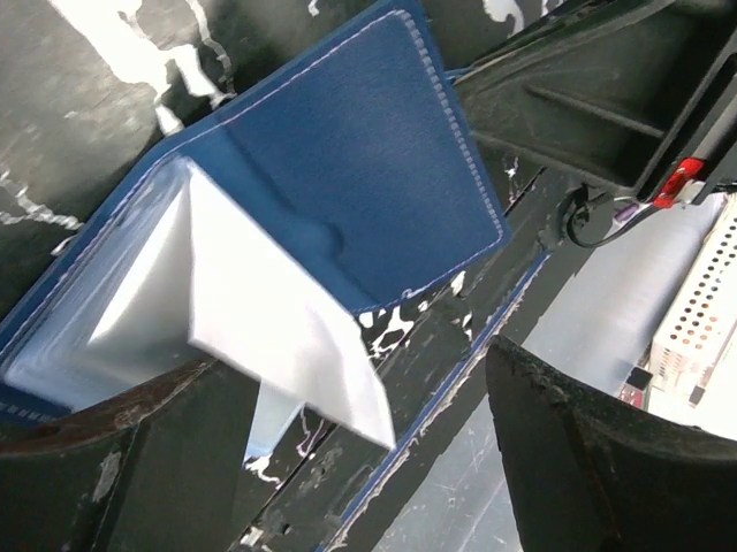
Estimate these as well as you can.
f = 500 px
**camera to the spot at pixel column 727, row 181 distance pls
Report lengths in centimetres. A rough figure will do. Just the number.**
16

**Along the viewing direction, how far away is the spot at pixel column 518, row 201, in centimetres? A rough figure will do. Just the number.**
30

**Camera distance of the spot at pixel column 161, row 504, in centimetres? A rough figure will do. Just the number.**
8

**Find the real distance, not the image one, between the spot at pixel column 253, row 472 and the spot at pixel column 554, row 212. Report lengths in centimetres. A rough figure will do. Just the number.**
25

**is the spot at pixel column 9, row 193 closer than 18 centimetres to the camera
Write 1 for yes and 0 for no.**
1

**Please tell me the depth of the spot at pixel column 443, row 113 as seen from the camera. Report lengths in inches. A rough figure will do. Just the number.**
6

